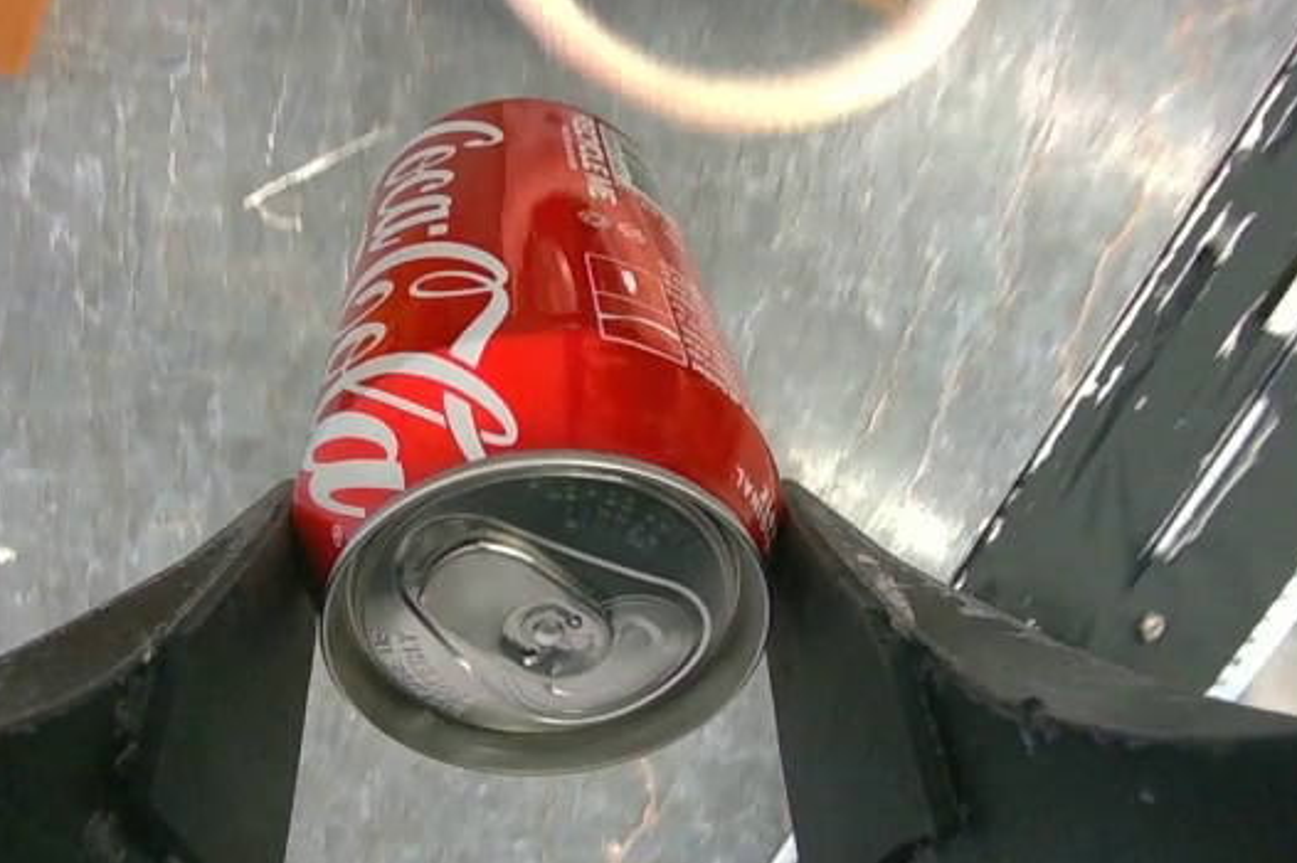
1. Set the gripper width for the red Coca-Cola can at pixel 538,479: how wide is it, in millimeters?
57 millimeters
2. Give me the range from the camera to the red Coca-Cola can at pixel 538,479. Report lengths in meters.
0.105 meters
